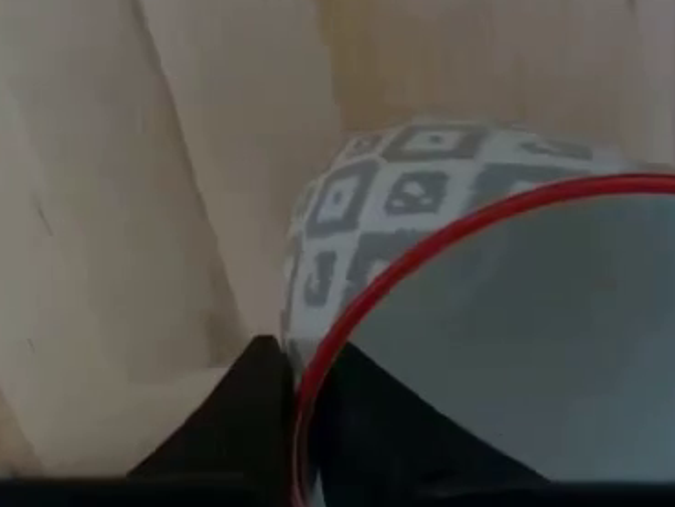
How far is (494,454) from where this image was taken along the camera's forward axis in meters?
0.067

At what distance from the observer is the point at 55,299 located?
0.651 feet

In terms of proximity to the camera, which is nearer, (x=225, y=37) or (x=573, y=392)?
(x=573, y=392)

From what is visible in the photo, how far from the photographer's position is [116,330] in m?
0.206

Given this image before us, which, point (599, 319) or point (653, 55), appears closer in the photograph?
point (599, 319)

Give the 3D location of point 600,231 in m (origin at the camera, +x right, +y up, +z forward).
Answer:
(0.055, 0.004, 0.134)

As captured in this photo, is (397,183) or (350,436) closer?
(350,436)

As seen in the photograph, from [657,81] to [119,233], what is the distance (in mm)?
171

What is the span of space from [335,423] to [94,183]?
138mm

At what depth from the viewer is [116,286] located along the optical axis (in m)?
0.200

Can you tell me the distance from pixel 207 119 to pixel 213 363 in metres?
0.089

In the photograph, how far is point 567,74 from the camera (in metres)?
0.186

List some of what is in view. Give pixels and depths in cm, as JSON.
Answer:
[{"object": "patterned mug", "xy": [538, 332], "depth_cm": 14.8}]

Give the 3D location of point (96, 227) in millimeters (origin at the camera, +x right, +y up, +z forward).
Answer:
(-82, 9, 191)

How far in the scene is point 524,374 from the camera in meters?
0.149

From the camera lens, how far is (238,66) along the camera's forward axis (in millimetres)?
178

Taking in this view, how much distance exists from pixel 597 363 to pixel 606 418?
0.012 metres

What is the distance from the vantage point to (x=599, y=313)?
0.142 meters
